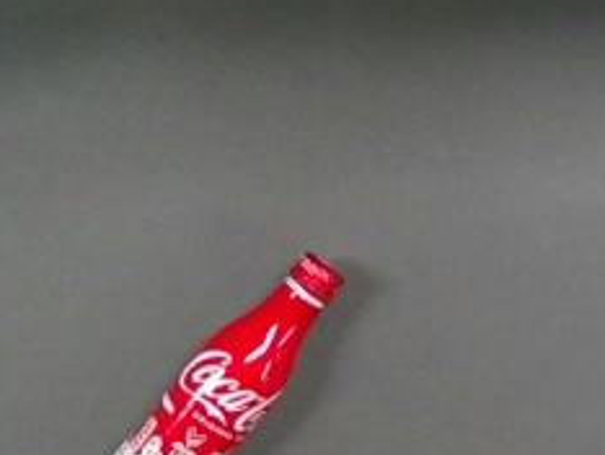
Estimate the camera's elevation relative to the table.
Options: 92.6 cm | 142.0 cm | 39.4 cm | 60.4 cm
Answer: 60.4 cm
